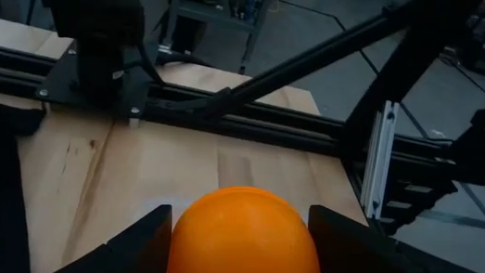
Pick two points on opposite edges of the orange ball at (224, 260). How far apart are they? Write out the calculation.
Physical span ≈ 4.6 cm
Edges: (169, 260), (317, 260)
Span in the image = 317 − 169 = 148 px
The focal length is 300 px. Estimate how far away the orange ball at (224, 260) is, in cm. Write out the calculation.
Depth = focal length × physical span ÷ span in the image = 300 × 4.6 ÷ 148 = 9.3 cm
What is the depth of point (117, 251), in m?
0.070
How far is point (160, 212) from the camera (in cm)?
9.7
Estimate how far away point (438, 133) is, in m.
2.573
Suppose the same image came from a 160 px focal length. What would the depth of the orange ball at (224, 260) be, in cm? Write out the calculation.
Depth = focal length × physical span ÷ span in the image = 160 × 4.6 ÷ 148 = 5.0 cm
